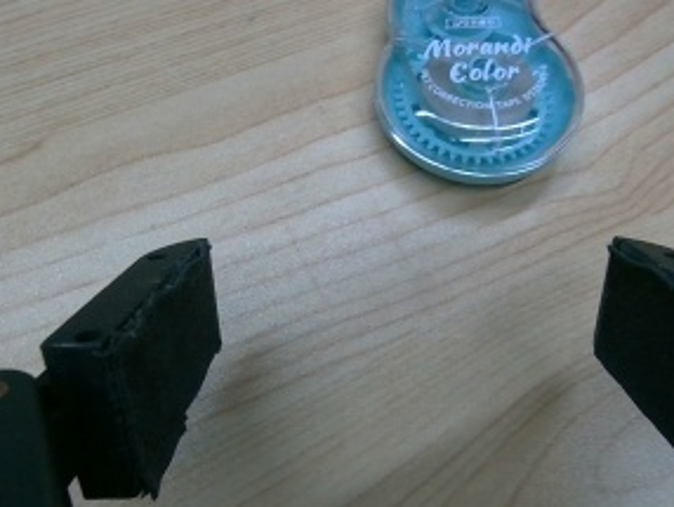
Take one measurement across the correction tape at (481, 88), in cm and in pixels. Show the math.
Real span ~ 5.0 cm
Opposite edges: (378, 93), (580, 93)
Apparent span = 580 - 378 = 202 px
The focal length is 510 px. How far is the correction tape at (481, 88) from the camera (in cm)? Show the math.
Distance from the camera = focal length * real span / apparent span = 510 * 5.0 / 202 = 12.6 cm
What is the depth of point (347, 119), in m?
0.134
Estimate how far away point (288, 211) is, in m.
0.123
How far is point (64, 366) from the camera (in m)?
0.064
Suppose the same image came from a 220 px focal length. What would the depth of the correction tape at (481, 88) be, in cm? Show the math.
Distance from the camera = focal length * real span / apparent span = 220 * 5.0 / 202 = 5.4 cm
